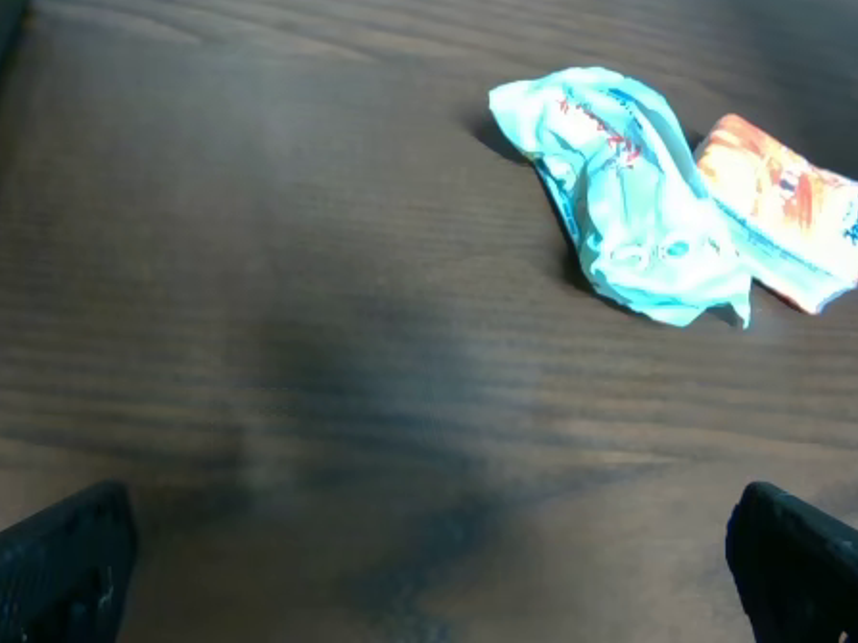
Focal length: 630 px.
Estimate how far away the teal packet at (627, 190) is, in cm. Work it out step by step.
Actual size ≈ 10.3 cm
Edge pixels: (558, 71), (699, 314)
Size in the image = √((699 - 558)² + (314 - 71)²) = 281 px
Depth = focal length · actual size / size in the image = 630 · 10.3 / 281 = 23.1 cm
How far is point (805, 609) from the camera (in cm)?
7.2
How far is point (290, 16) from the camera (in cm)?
27.6
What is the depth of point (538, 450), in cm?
19.8
